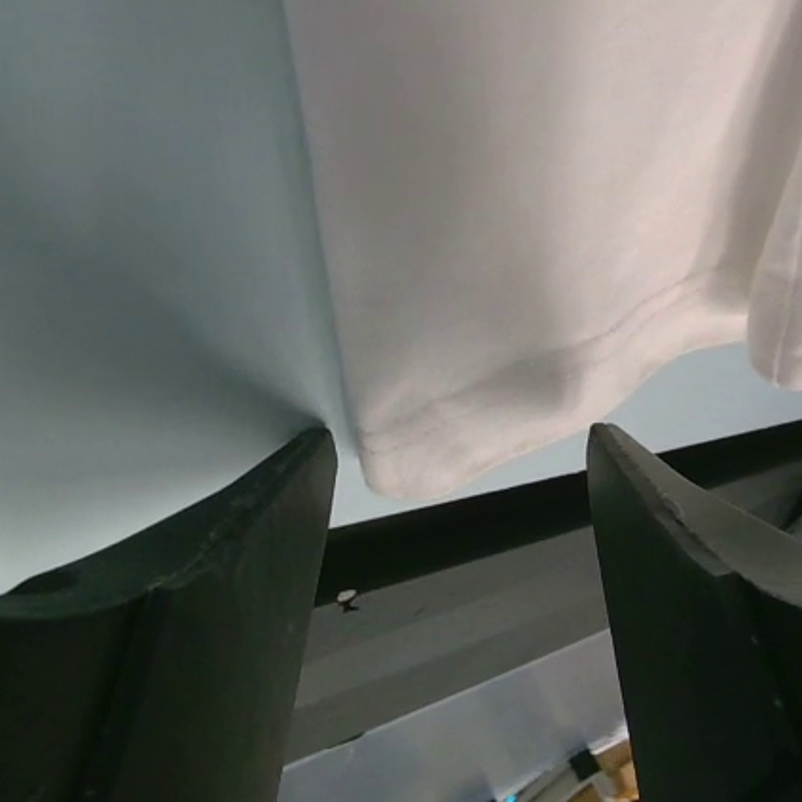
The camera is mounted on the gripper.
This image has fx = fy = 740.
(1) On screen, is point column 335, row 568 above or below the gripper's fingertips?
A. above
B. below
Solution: B. below
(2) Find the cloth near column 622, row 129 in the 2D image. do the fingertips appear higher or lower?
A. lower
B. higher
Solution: A. lower
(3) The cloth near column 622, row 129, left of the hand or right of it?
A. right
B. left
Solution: A. right
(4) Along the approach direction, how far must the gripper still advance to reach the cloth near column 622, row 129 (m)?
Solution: 0.022 m
